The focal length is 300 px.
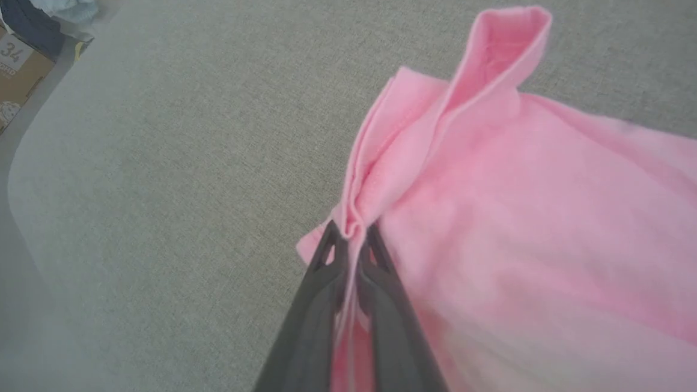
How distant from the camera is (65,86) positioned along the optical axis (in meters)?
0.336

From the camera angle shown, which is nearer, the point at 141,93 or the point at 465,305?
the point at 465,305

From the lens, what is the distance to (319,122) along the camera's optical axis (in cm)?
19.4

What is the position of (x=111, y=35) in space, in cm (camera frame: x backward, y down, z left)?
(-33.9, -19.5, 28.6)

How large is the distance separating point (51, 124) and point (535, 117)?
46.9 centimetres

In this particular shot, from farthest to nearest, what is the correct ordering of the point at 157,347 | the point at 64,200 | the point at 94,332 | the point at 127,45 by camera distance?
the point at 127,45, the point at 64,200, the point at 94,332, the point at 157,347

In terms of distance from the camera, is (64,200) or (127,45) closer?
(64,200)

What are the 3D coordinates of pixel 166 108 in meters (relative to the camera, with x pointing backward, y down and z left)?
(-0.247, -0.075, 0.156)

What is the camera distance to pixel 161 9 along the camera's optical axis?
317 millimetres

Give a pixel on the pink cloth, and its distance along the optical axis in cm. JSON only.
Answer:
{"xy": [532, 194], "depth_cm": 14.1}

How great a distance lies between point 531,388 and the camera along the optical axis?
4.78 inches

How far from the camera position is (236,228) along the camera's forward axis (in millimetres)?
186

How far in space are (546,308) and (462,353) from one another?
41 millimetres

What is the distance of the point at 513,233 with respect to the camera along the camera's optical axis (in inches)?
5.40

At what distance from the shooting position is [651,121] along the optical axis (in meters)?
0.144

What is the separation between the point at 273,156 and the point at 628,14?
0.762 feet

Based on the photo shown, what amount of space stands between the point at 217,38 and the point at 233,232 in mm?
185

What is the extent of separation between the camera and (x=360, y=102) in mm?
190
